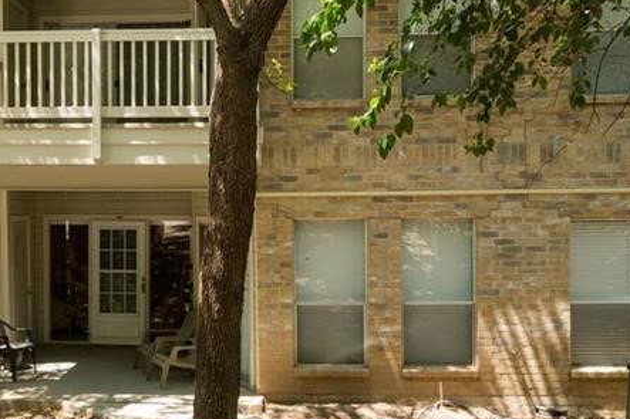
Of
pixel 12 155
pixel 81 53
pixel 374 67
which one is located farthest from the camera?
pixel 81 53

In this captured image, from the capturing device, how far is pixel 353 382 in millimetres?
10262

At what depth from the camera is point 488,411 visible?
1026cm

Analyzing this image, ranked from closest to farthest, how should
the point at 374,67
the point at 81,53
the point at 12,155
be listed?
the point at 374,67 → the point at 12,155 → the point at 81,53

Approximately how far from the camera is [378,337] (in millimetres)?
10241

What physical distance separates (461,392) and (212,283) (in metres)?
5.37

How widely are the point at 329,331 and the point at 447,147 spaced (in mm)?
2707

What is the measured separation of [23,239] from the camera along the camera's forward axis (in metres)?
13.0

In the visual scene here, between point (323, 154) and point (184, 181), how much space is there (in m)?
1.78

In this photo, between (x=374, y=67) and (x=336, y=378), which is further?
(x=336, y=378)

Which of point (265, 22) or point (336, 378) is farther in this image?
point (336, 378)

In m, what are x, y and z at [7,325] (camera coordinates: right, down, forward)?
(-4.40, 1.67, 11.33)

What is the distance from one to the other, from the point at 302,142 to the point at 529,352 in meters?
3.78

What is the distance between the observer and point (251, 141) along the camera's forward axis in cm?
585

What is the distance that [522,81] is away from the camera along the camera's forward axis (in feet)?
33.3

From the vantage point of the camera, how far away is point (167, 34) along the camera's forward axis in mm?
9237

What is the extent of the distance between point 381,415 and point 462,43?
5.84 m

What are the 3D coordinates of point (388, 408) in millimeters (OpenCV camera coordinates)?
(868, 2410, 10108)

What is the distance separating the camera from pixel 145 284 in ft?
44.6

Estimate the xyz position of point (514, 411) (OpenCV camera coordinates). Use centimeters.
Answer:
(238, 245, 1030)

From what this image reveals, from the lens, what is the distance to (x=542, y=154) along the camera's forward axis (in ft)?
33.9

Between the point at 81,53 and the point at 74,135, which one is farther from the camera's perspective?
the point at 81,53

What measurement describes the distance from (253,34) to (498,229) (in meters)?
5.40
